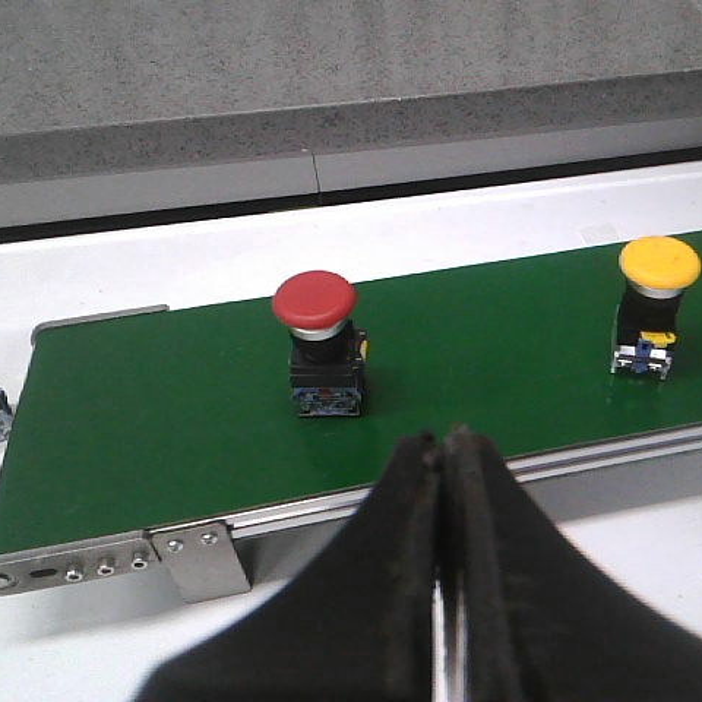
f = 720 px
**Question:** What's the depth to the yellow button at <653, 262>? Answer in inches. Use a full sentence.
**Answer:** The distance from the camera to the yellow button at <653, 262> is 13.7 inches.

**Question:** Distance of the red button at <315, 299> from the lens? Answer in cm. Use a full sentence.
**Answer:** The estimated depth of the red button at <315, 299> from the camera is 32.6 centimetres.

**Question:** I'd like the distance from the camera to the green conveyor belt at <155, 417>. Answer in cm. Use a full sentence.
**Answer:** Along the camera's viewing axis, the green conveyor belt at <155, 417> is 37.5 centimetres out.

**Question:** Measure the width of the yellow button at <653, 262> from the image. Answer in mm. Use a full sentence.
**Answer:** To fit around the yellow button at <653, 262>, the fingers should spread 37 millimetres.

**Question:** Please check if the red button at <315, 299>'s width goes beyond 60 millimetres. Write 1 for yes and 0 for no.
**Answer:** 0

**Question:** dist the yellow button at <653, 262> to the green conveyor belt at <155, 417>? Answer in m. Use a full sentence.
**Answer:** The real-world distance between the yellow button at <653, 262> and the green conveyor belt at <155, 417> is approximately 0.264 metres.

